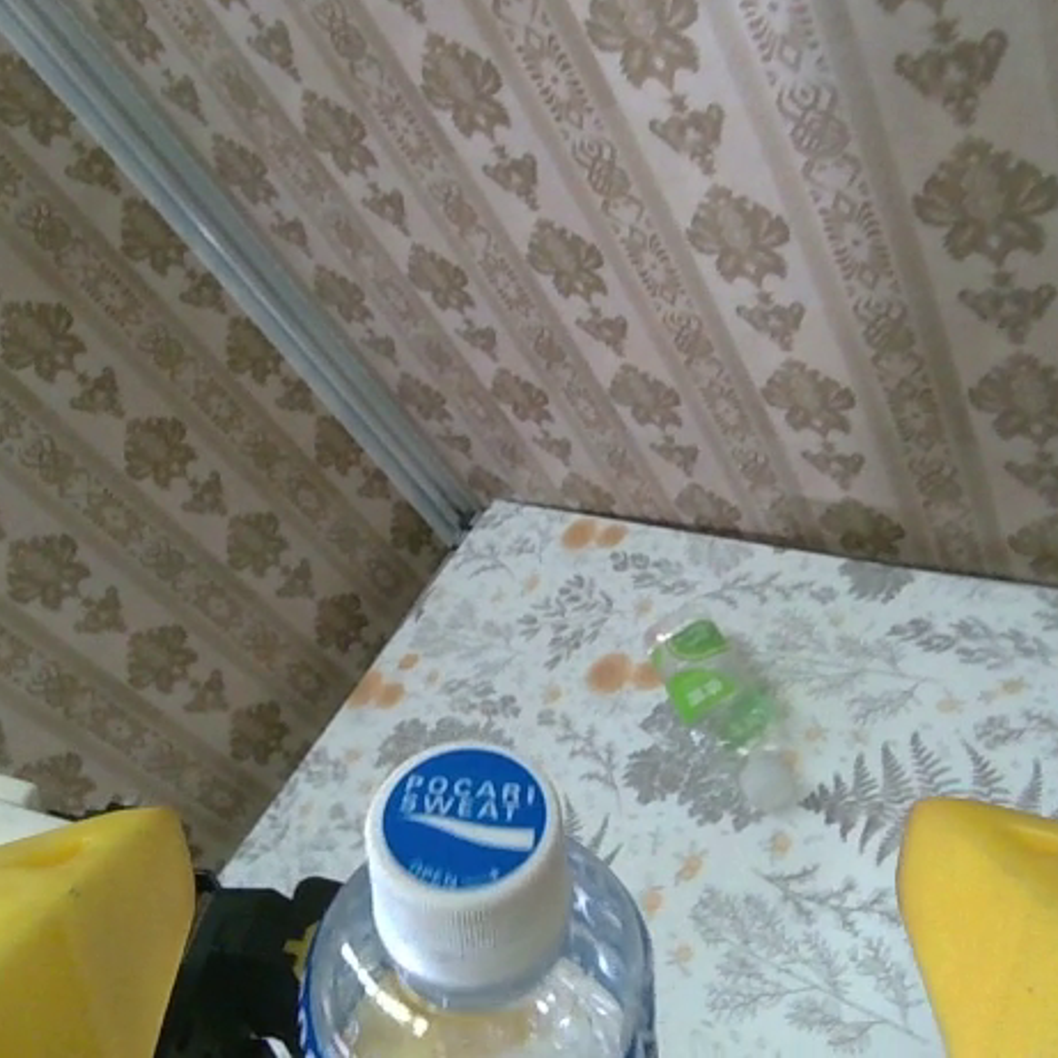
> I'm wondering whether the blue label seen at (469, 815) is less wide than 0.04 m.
yes
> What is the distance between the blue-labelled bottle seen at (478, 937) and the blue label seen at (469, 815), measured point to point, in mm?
17 mm
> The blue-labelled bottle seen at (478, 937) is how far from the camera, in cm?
12.6 cm
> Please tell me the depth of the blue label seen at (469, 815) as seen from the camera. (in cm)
12.7 cm
